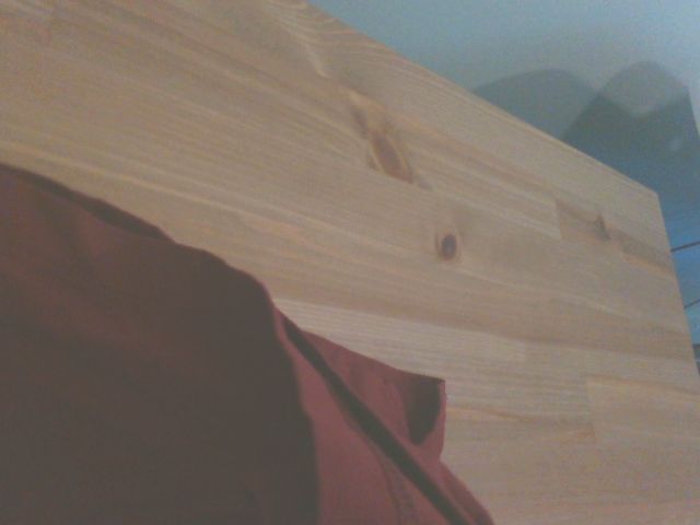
The surface at (x=277, y=69) sits 32.5 cm from the camera.
The direct distance between the surface at (x=362, y=120) and the surface at (x=391, y=193) works out to 4.2 cm.
Measured from the camera, the surface at (x=266, y=213) is 29.5 cm away.
The surface at (x=485, y=361) appears at a camera distance of 36.4 cm.
